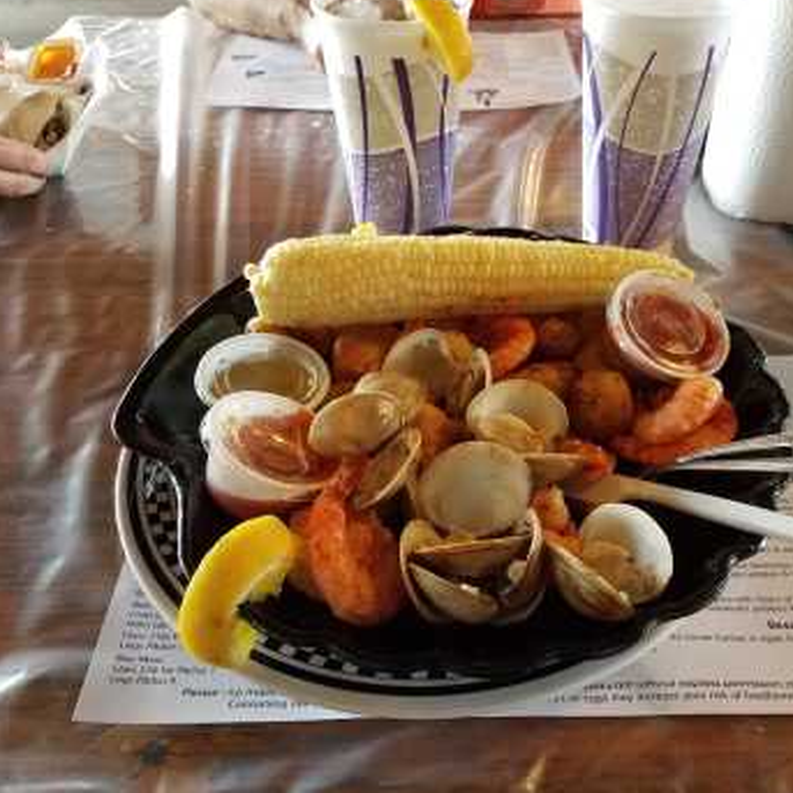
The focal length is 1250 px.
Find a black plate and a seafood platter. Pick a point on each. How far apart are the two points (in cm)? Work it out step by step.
Black plate: pixel (405, 636), depth: about 47.5 cm
Seafood platter: pixel (438, 465), depth: about 49.9 cm
Offset in the image plane: about 6.4 cm
Depth offset = 49.9 - 47.5 = 2.4 cm
Straight-line distance = sqrt(offset in the image plane^2 + depth offset^2) = sqrt(6.4^2 + 2.4^2) = 6.8 cm
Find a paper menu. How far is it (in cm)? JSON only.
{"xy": [699, 669], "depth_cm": 50.8}
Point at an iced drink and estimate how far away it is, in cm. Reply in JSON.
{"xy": [648, 95], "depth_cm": 64.5}
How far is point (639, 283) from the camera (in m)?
0.590
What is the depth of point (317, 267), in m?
0.589
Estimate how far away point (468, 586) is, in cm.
45.9
